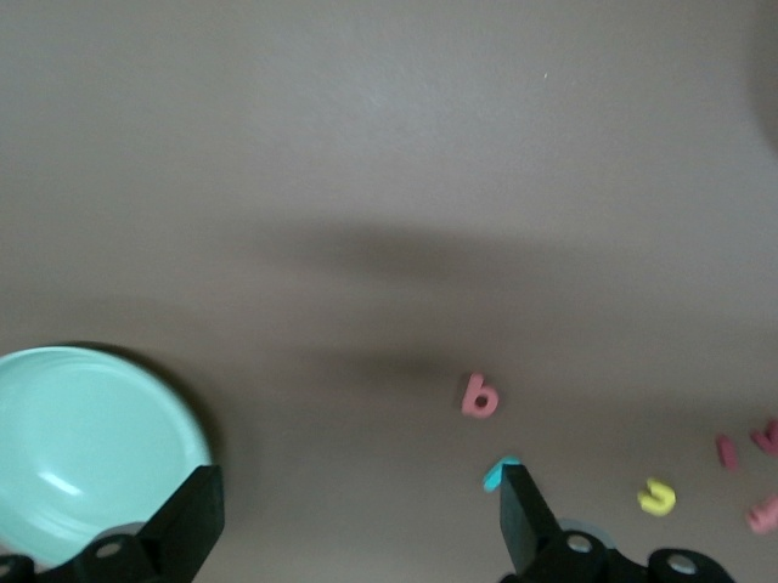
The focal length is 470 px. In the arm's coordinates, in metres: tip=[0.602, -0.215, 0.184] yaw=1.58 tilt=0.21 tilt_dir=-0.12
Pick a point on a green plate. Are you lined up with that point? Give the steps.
Green plate: at (101, 442)
Going straight down, the gripper lands at: (385, 302)
Offset right in the picture ≈ -0.234 m
Offset up in the picture ≈ -0.112 m
Picture right, in the arm's axes = (cos(yaw), sin(yaw)) = (cos(1.58), sin(1.58)) = (-0.009, 1.000)
Picture up, in the arm's axes = (-sin(yaw), cos(yaw)) = (-1.000, -0.009)
Move = offset right * picture right + offset up * picture up = -0.234 * (-0.009, 1.000) + (-0.112) * (-1.000, -0.009) = (0.114, -0.233) m
New position = tip + move = (0.602, -0.215) + (0.114, -0.233) = (0.716, -0.448) m
Length of the move = sqrt(0.114^2 + (-0.233)^2) = 0.259 m
Lined up (within 0.02 m)? 0.259 >= 0.02, so no
